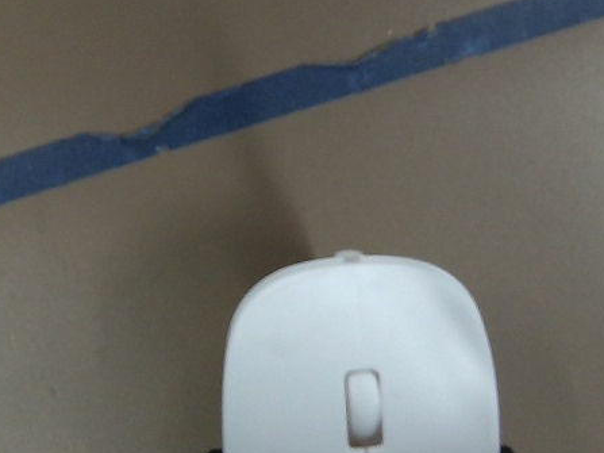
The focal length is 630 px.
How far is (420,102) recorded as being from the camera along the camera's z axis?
0.158 m

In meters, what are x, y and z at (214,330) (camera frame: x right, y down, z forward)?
(-0.023, 0.028, 0.166)

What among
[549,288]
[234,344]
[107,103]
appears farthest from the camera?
[549,288]

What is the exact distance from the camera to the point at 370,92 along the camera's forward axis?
0.156 metres

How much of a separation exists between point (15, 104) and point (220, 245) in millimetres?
58

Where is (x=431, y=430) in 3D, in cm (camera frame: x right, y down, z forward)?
(2.6, 4.1, 12.6)

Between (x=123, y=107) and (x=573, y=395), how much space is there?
15.1 cm

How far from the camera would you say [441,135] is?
6.34 inches

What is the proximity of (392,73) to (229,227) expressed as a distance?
0.056m

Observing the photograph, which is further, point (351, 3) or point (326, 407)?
point (351, 3)

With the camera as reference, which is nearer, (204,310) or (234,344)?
(234,344)

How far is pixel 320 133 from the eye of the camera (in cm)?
15.7

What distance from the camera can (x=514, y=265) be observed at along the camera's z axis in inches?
6.79

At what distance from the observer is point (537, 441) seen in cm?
18.8

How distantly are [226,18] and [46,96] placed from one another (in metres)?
0.045

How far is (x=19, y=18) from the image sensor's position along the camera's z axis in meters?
0.143

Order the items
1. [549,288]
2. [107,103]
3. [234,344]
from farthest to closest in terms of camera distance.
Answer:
[549,288], [107,103], [234,344]

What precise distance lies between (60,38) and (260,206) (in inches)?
2.35

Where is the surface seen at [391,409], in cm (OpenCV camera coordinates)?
(1.8, 3.7, 12.5)

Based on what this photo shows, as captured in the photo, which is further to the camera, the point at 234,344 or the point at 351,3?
the point at 351,3

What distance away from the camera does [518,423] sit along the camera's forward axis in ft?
0.609

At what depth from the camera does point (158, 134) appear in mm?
152
